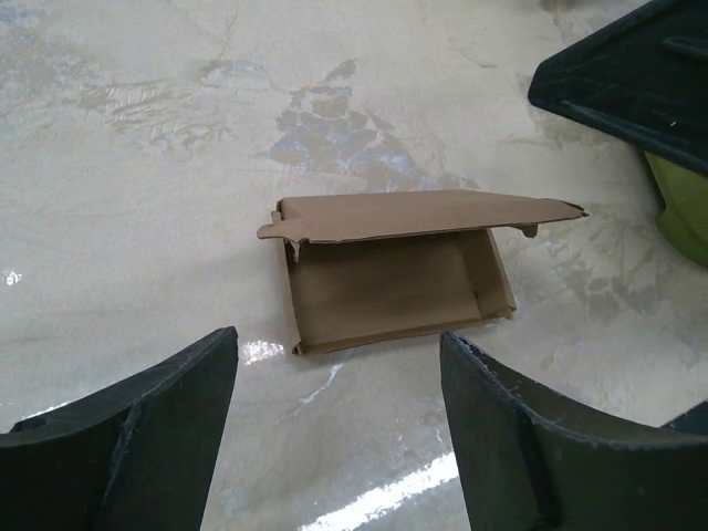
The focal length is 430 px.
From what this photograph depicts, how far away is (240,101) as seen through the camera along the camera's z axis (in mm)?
307

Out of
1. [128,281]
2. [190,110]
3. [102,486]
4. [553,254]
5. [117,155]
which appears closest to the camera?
[102,486]

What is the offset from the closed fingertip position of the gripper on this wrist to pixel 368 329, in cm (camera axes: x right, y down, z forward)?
(1.3, 1.3, 12.0)

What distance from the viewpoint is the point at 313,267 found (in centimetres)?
27.4

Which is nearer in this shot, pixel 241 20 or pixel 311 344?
pixel 311 344

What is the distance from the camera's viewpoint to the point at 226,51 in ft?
1.05

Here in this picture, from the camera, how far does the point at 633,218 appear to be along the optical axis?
0.35m

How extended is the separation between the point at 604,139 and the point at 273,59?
0.944ft

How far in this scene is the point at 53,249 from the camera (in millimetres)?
245

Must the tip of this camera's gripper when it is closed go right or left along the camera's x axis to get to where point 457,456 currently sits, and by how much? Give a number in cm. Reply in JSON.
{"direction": "right", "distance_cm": 3.6}

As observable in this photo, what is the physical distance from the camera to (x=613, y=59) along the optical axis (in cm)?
11.5

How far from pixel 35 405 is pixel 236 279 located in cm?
11.8

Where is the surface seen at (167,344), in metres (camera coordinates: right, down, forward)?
(-0.108, 0.042, 0.240)

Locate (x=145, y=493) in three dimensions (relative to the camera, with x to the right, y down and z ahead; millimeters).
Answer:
(-43, 44, 84)

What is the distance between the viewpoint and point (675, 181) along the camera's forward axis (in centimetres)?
32.9

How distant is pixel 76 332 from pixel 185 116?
0.510 feet

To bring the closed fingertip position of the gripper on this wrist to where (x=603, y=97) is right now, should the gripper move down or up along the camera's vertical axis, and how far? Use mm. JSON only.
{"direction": "up", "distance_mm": 72}

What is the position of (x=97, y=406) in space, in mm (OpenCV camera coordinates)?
(-51, 26, 82)

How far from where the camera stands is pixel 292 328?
250mm

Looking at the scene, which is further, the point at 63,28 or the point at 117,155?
the point at 63,28

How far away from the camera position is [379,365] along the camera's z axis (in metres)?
0.26

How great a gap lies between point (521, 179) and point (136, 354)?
0.965ft

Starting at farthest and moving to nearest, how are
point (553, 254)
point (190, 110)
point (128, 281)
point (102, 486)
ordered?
1. point (553, 254)
2. point (190, 110)
3. point (128, 281)
4. point (102, 486)

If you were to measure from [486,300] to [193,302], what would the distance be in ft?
0.60

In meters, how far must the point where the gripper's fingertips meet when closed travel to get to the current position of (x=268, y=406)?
0.12

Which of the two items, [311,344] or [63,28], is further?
[63,28]

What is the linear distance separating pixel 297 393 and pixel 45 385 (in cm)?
12.9
